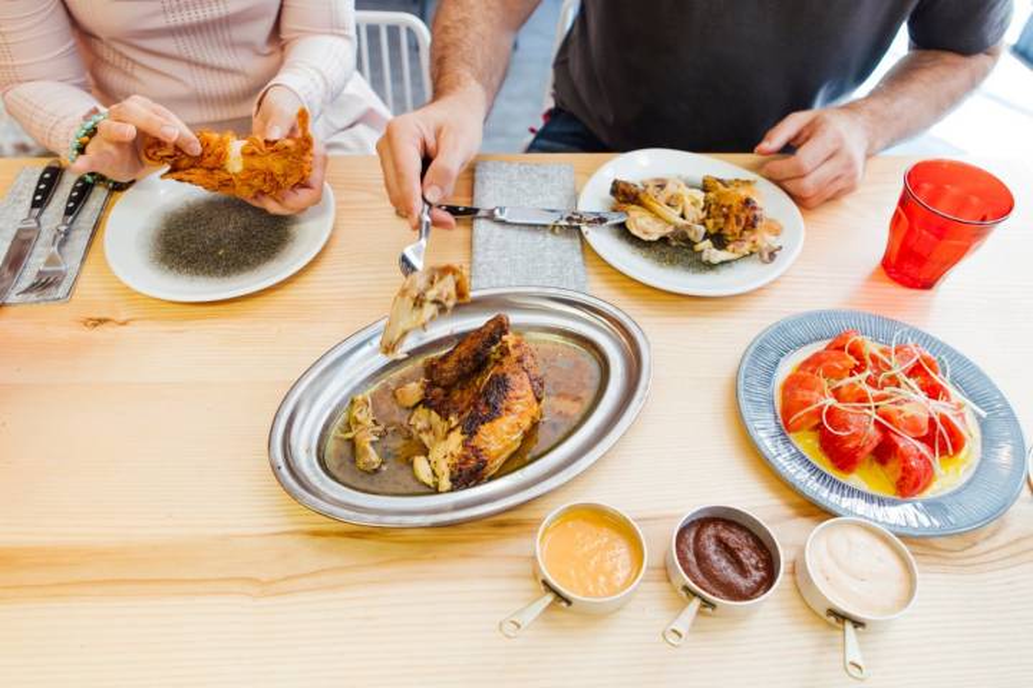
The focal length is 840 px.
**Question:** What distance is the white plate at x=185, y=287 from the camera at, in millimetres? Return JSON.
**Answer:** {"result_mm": 854}

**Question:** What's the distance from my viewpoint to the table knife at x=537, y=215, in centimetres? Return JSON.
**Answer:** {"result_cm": 92.7}

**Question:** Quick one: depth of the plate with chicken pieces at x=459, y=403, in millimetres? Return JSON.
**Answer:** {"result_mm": 736}

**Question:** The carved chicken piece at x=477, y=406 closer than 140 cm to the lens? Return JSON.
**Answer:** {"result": true}

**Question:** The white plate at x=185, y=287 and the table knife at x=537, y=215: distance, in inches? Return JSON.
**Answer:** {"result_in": 14.9}

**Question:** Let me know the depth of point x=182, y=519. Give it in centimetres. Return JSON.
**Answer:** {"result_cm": 68.9}

